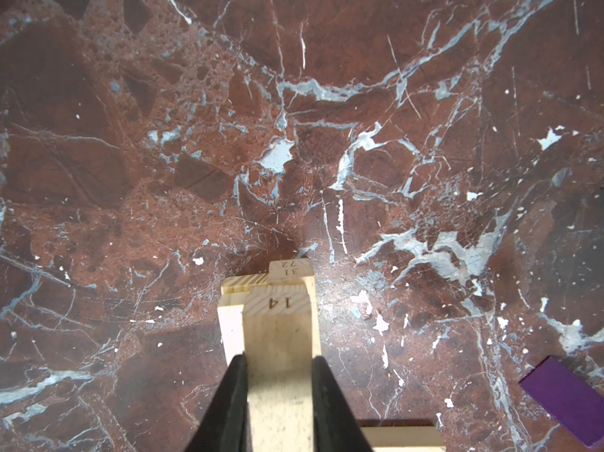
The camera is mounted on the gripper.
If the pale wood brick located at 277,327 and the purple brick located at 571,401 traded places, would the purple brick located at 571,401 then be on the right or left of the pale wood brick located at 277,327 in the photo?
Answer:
left
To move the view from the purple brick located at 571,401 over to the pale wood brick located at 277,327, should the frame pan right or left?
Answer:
left
